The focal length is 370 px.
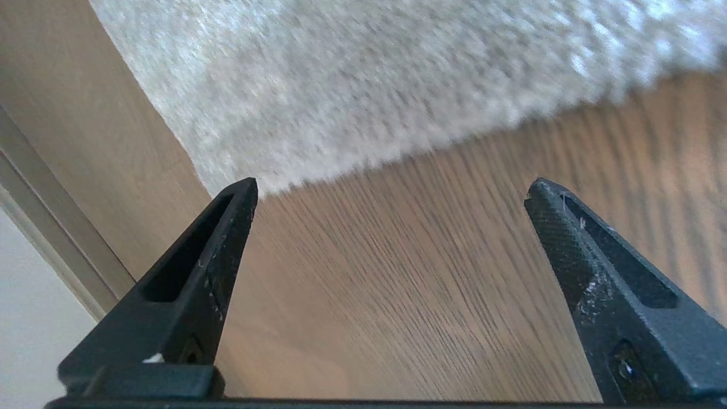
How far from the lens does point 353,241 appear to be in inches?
9.00

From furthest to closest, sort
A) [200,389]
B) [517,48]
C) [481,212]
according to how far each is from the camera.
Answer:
[481,212], [517,48], [200,389]

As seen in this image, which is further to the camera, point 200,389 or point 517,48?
point 517,48

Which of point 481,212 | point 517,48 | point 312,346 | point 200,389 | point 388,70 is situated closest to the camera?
point 200,389

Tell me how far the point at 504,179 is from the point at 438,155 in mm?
29

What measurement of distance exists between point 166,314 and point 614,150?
137 millimetres

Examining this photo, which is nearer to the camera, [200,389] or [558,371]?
[200,389]

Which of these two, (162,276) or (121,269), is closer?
(162,276)

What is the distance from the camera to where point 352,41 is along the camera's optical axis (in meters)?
0.142

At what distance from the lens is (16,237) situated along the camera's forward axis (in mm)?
501

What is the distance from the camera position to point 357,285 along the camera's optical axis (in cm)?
25.1

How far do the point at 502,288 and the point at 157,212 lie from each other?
1.188ft

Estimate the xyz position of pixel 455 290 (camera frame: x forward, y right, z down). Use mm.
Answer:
(198, 50, 45)

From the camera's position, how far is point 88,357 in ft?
0.198

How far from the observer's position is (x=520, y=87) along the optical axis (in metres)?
0.116

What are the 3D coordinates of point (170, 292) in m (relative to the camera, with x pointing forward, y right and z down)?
(0.079, -0.042, 0.018)

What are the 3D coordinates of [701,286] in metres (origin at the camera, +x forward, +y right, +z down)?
(0.127, 0.118, 0.027)

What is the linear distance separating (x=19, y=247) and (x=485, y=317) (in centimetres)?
62.0

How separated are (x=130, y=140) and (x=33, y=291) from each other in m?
0.343

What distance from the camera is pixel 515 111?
123mm

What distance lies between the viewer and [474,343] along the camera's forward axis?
0.212m

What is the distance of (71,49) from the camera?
12.32 inches

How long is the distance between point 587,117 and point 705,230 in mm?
53
